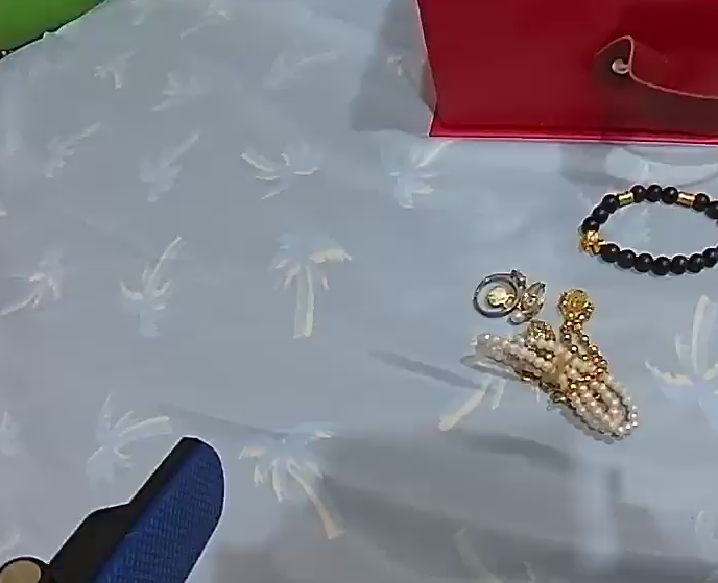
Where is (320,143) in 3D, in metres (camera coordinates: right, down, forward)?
(-0.023, -0.083, 0.356)

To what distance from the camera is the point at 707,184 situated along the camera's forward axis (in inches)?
11.01

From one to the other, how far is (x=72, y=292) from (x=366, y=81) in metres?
0.215

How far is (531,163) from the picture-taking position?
1.026 feet

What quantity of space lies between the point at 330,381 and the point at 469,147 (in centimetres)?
14.5

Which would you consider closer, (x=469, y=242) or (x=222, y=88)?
(x=469, y=242)

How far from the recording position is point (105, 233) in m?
0.359

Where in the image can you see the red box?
(711,83)

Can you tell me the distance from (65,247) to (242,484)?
0.647ft

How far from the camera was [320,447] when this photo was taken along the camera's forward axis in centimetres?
25.6

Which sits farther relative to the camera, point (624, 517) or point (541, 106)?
point (541, 106)

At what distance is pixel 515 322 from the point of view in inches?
10.46

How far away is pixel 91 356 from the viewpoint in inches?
12.27

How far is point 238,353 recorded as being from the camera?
0.291 meters

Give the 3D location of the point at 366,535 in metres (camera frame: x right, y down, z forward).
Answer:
(0.000, 0.093, 0.232)

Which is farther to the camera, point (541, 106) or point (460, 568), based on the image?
point (541, 106)

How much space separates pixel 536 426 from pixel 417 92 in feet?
0.698

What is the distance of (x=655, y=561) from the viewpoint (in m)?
0.198
